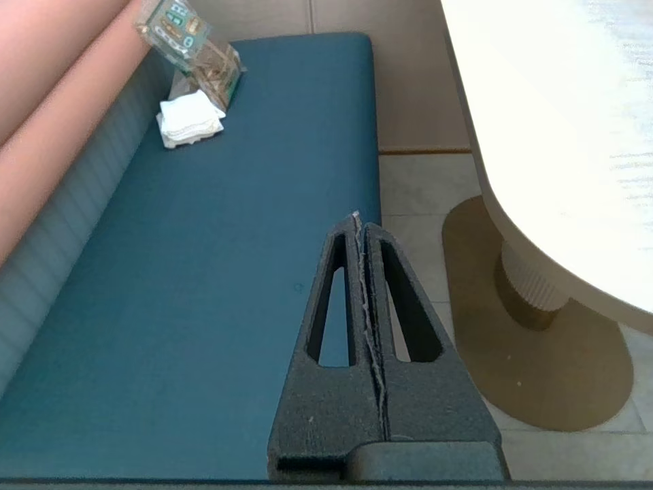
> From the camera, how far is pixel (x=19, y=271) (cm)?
62.0 cm or so.
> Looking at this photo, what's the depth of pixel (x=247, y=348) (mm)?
I'd say 601 mm.
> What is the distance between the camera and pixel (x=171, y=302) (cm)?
66.5 cm or so.
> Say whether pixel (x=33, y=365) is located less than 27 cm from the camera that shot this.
No.
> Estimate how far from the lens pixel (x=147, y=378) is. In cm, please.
I'd say 58.3 cm.
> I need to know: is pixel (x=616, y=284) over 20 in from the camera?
No.
